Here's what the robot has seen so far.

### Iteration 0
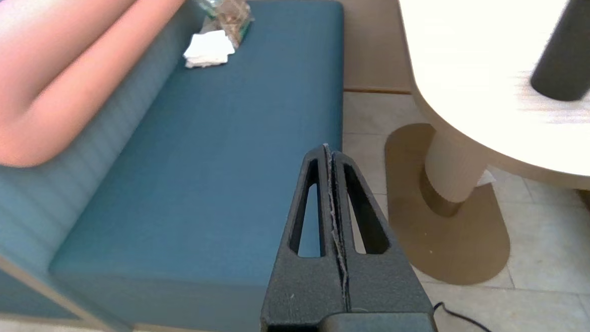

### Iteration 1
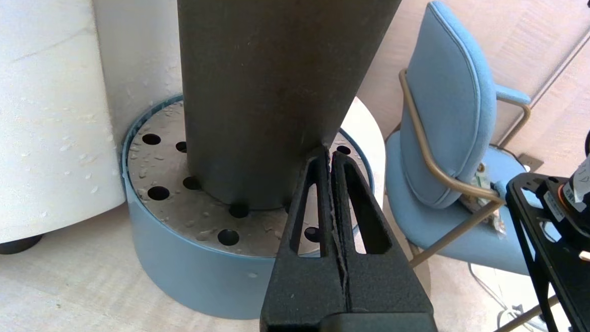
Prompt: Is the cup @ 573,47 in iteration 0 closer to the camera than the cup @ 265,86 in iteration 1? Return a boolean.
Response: False

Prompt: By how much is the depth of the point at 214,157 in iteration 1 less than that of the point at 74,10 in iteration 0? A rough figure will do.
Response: 454 mm

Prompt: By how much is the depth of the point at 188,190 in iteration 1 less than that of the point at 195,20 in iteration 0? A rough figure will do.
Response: 986 mm

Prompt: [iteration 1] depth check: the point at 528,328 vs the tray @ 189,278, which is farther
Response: The point at 528,328

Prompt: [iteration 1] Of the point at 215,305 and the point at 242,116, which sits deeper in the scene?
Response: The point at 215,305

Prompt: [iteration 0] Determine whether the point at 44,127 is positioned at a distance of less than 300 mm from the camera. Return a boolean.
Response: False

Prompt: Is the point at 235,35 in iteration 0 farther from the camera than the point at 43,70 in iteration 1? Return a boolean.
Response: True

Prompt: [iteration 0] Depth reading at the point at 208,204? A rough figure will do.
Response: 675 mm

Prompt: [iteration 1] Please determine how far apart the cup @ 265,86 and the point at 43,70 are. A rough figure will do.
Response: 78 mm

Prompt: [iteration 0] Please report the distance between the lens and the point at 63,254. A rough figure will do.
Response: 632 mm

